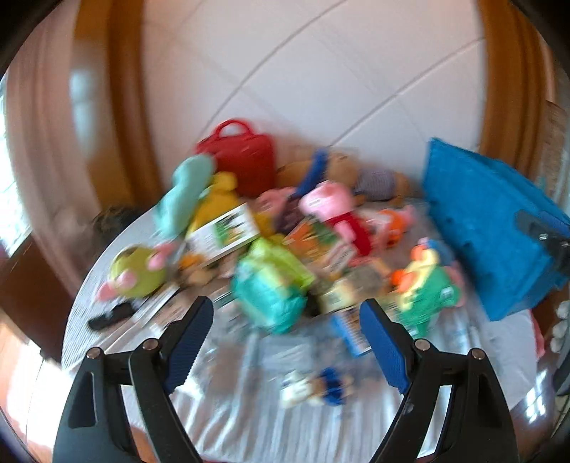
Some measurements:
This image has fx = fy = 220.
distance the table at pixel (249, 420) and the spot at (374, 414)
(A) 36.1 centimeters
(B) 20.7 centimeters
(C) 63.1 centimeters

(B)

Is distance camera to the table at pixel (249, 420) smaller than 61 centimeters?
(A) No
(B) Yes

(B)

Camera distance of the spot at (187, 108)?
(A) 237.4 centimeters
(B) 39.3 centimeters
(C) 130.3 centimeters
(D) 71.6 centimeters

(D)

